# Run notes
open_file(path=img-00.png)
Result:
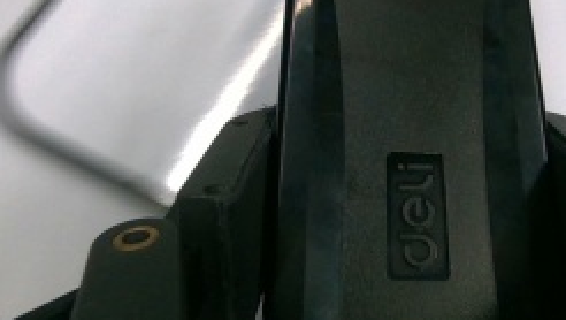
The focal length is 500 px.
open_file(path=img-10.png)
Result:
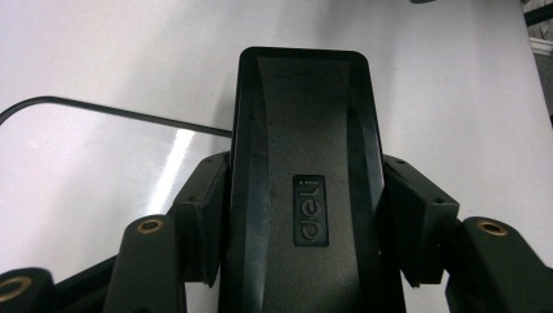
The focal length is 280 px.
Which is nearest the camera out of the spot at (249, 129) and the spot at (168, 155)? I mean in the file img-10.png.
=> spot at (249, 129)
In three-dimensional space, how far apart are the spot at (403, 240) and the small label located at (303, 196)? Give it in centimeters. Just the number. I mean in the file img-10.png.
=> 2.8
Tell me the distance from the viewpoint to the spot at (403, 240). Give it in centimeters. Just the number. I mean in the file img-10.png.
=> 7.2
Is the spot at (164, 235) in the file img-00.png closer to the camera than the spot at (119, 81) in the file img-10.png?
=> yes
